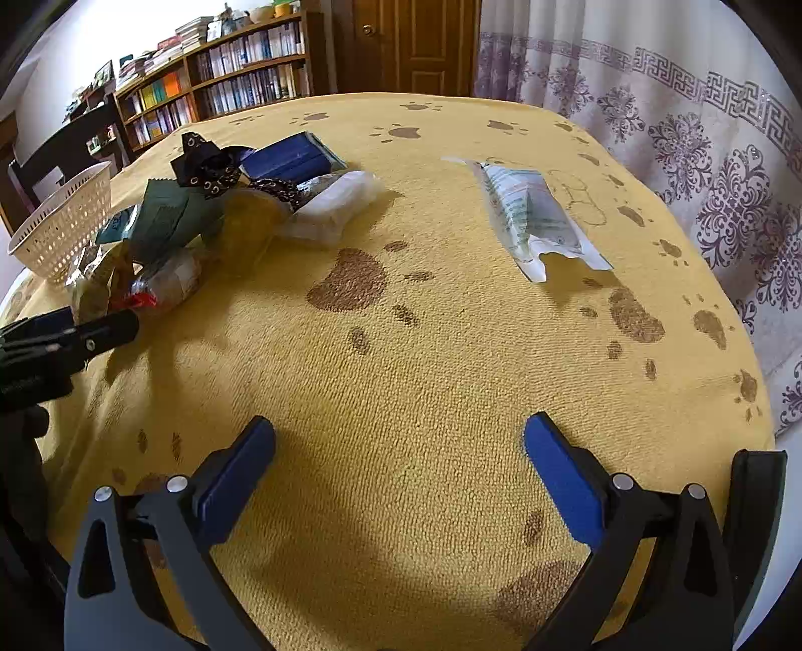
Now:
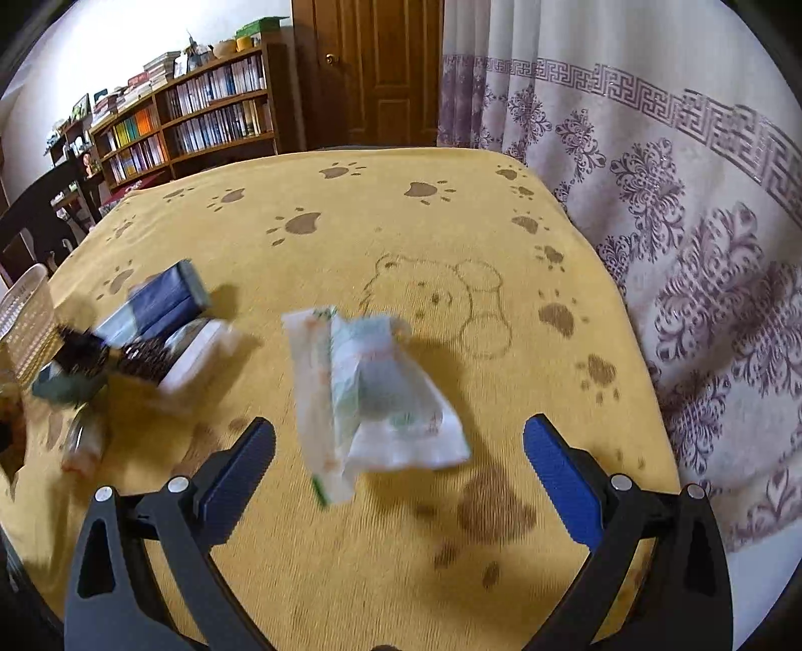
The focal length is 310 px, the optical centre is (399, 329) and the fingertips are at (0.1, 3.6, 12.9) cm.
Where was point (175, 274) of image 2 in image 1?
[301, 139]
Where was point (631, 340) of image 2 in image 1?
[686, 239]
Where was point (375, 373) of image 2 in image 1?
[539, 198]
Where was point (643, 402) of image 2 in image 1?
[705, 273]
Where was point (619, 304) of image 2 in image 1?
[671, 217]
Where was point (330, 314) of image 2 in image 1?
[482, 166]
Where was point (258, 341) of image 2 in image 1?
[399, 193]
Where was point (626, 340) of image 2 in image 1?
[682, 238]
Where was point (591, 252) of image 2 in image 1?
[642, 185]
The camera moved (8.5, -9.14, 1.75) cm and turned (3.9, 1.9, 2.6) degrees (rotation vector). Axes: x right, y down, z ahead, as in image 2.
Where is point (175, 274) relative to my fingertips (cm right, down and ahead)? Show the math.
Same point in image 1: (301, 139)
Lens distortion: too large to triangulate
Depth by eye ≈ 19.7 cm
Right of the camera ≈ -18.0 cm
Down from the camera ≈ -4.4 cm
From the fingertips = (right, down, depth) - fingertips = (-18.0, -4.4, 19.7) - (0.1, 3.6, 12.9) = (-18.1, -8.0, 6.8) cm
Between the fingers? no
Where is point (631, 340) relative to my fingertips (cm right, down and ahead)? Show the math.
Same point in image 1: (686, 239)
Lens distortion: too large to triangulate
Depth by eye ≈ 17.9 cm
Right of the camera ≈ 17.0 cm
Down from the camera ≈ 0.8 cm
From the fingertips = (right, down, depth) - fingertips = (17.0, 0.8, 17.9) - (0.1, 3.6, 12.9) = (16.9, -2.8, 5.0) cm
Between the fingers? no
